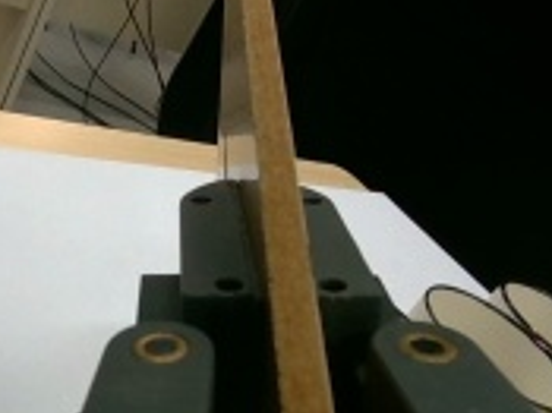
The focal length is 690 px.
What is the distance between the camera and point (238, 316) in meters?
0.082

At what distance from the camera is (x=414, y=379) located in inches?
2.67

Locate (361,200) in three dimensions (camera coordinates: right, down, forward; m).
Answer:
(0.088, -0.007, 0.741)

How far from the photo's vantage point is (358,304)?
82 millimetres

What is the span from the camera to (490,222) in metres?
1.482

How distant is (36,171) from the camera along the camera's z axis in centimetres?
44.6

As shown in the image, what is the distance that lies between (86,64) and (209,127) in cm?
89.3

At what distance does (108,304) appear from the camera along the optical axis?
14.88 inches

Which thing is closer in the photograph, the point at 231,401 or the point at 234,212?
the point at 231,401

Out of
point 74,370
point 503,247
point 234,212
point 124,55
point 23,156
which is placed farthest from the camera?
point 124,55

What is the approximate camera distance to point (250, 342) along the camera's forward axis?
8.3 cm

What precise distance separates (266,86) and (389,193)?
61.24 inches

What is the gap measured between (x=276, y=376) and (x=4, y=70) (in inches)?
75.03

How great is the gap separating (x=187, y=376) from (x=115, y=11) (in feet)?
6.357

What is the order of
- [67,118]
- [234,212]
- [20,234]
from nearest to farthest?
1. [234,212]
2. [20,234]
3. [67,118]

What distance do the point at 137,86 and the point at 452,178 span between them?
4.663ft

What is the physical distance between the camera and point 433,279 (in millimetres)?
668

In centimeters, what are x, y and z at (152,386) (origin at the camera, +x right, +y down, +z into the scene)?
(-1.2, 1.7, 6.5)

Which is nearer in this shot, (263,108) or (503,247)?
(263,108)

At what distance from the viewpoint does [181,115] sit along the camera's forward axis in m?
1.843

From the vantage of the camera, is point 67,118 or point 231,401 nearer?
point 231,401

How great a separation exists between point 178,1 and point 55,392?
1.781m

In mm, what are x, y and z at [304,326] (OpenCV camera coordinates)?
(3, 13, 74)
